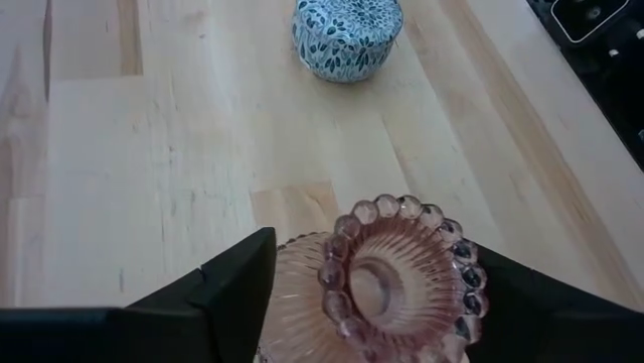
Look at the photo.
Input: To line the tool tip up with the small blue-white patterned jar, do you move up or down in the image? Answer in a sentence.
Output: Shift up, then it points at the small blue-white patterned jar.
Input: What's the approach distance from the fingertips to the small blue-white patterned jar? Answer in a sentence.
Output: It's 0.090m.
